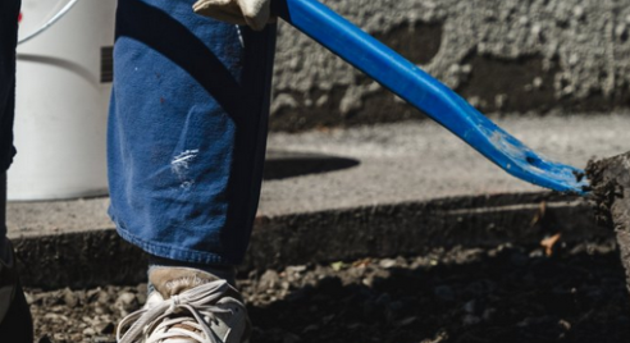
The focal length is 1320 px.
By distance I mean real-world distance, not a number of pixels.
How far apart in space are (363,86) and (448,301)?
1.47m

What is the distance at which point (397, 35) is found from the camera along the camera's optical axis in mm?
3770

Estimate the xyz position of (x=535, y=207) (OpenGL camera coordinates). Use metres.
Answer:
(0.47, -0.08, -2.80)

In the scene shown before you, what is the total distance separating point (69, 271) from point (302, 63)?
4.41 ft

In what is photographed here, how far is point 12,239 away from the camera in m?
2.46

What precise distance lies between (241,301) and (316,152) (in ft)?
5.40

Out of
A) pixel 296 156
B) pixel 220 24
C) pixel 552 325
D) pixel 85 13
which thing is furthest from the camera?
pixel 296 156

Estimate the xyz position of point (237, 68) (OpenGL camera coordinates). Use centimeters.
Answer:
(-10, 14, -174)

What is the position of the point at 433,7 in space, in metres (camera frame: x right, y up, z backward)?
(0.34, 0.47, -3.78)

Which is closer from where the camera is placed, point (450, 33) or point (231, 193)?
point (231, 193)

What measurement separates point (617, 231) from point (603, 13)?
2.38 meters

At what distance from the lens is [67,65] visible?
110 inches

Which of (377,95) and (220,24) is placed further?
(377,95)

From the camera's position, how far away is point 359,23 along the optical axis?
3714 mm

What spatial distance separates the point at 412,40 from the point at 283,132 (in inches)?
18.1

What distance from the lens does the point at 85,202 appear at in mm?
2808

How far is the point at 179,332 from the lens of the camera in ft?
5.66

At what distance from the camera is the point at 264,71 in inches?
69.9

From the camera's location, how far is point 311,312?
7.81 feet

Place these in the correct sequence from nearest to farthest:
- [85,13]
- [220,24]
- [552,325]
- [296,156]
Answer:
1. [220,24]
2. [552,325]
3. [85,13]
4. [296,156]

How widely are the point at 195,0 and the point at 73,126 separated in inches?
45.3

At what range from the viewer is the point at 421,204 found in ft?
8.96
